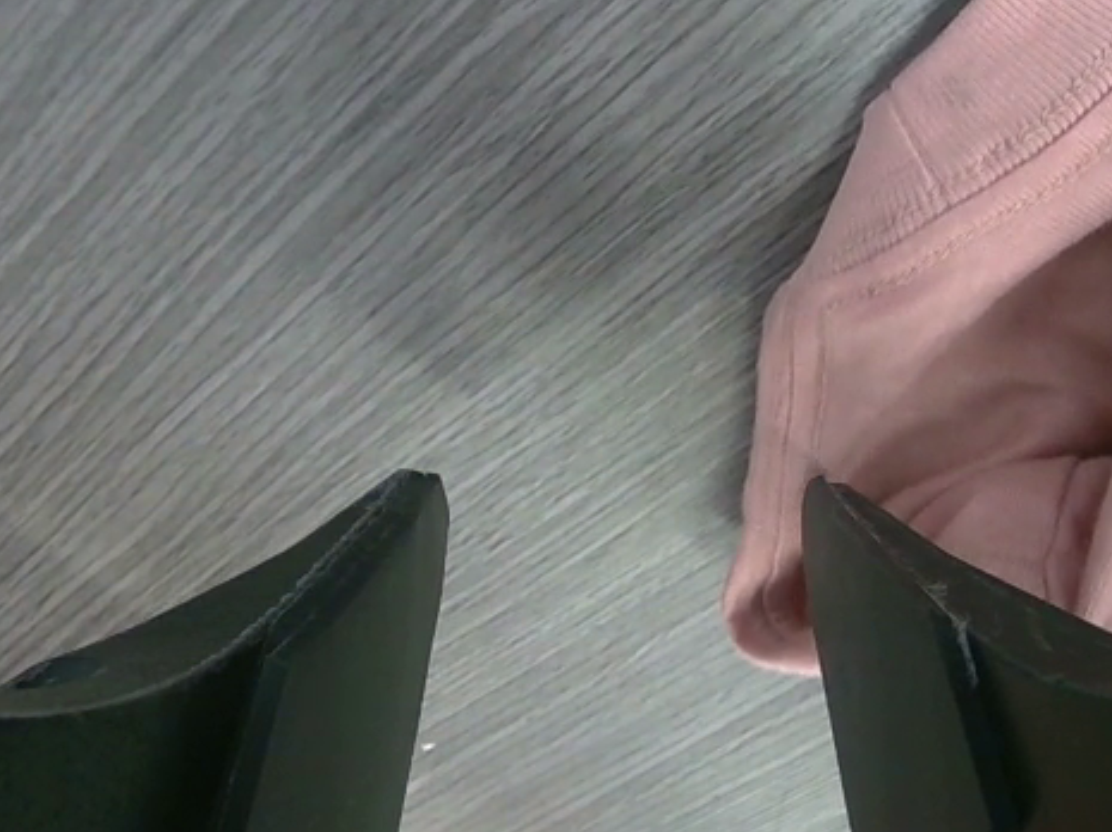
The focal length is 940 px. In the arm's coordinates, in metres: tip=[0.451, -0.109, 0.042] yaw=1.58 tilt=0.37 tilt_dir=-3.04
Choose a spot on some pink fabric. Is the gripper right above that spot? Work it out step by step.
Pink fabric: at (1089, 323)
Where the gripper would land: (628, 411)
Gap right in the picture ≈ 0.071 m
Gap up in the picture ≈ 0.026 m
Picture right, in the arm's axes = (cos(yaw), sin(yaw)) = (cos(1.58), sin(1.58)) = (-0.009, 1.000)
Picture up, in the arm's axes = (-sin(yaw), cos(yaw)) = (-1.000, -0.009)
Move = gap right × picture right + gap up × picture up = 0.071 × (-0.009, 1.000) + 0.026 × (-1.000, -0.009) = (-0.027, 0.071) m
Goal = tip + move = (0.451, -0.109) + (-0.027, 0.071) = (0.424, -0.038) m
Length of the move = √((-0.027)² + 0.071²) = 0.076 m
Lined up (within 0.02 m)? 0.076 ≥ 0.02, so no
